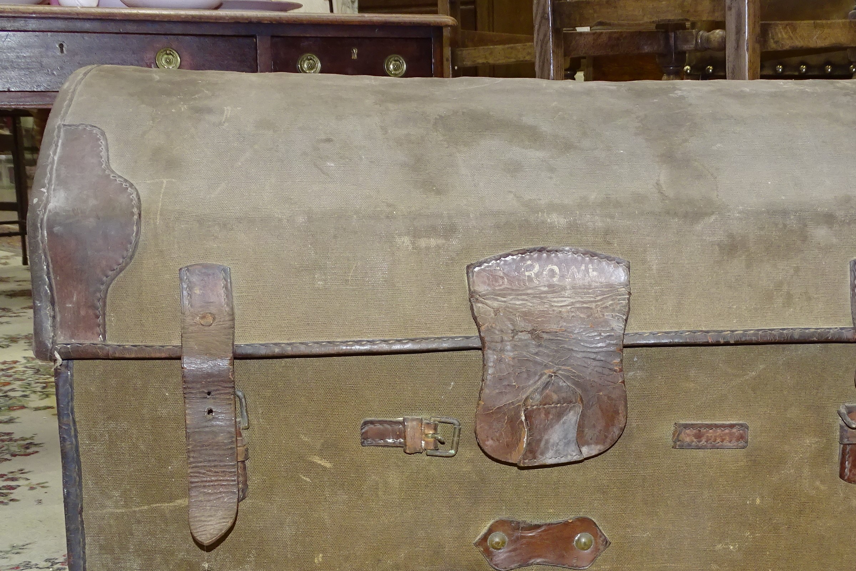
From this vantage point, how far off is the leather corner protector @ (85,231)? In metres, please. No need to be exact. Answer: 1.2 metres.
Tell me the distance from the viewpoint to the leather binding strip @ (474,344). In metres, please. No need to be exact. Answer: 1.3 metres.
Depth of the spot at pixel (249,556) from the viewer? In metres, please. No need to be exact. Answer: 1.3 metres.
What is the distance between the leather binding strip @ (474,344) and the leather corner protector @ (85,231), measured point to point? In metres, please. No need to be exact. Answer: 0.3 metres.
